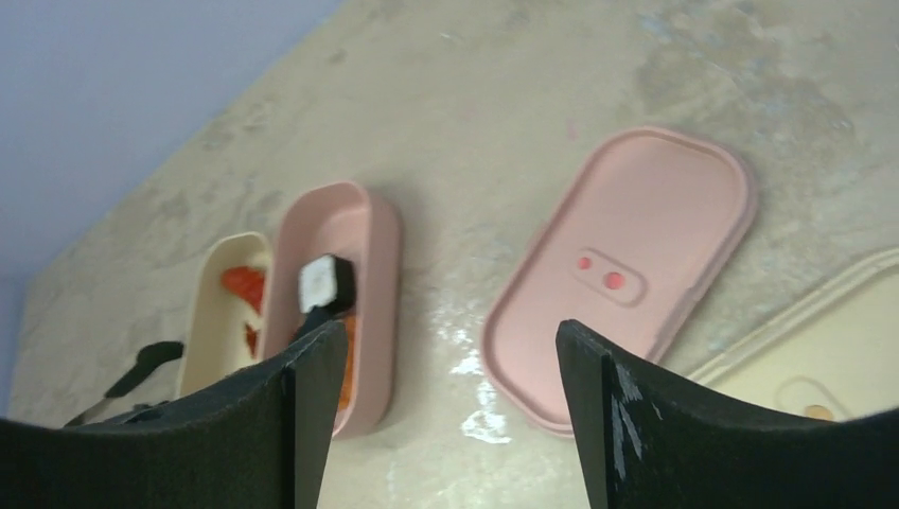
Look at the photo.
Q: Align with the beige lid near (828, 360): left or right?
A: right
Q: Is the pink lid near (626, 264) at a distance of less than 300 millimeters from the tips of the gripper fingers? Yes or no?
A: yes
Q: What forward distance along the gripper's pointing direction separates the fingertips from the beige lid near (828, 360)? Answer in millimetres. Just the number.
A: 25
